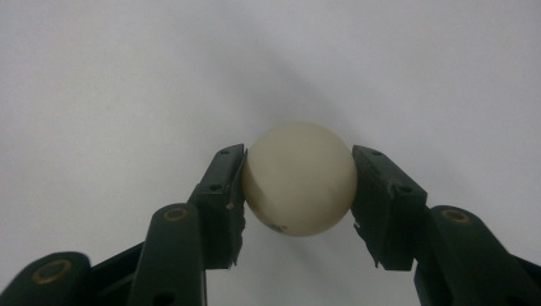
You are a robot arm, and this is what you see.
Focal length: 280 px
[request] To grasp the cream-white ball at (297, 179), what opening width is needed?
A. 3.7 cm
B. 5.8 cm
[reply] A.
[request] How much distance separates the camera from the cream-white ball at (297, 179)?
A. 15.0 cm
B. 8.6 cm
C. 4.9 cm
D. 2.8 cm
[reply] B.
